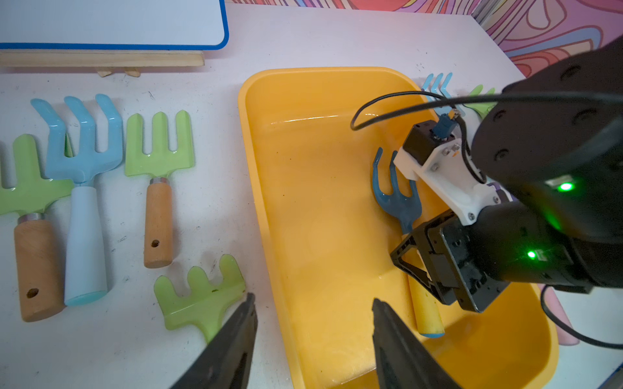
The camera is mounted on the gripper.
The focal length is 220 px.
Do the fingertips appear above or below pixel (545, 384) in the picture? above
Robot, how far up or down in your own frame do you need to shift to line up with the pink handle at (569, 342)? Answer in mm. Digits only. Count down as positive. 182
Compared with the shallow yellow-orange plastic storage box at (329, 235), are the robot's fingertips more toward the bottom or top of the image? bottom
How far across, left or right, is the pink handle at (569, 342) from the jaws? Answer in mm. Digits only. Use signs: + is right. 310
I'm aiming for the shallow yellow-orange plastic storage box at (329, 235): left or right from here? right
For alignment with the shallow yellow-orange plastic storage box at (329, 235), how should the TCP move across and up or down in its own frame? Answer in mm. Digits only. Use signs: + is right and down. [22, 75]
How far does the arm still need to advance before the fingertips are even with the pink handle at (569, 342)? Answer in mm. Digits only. 93
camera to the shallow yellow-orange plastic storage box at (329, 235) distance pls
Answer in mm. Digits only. 262
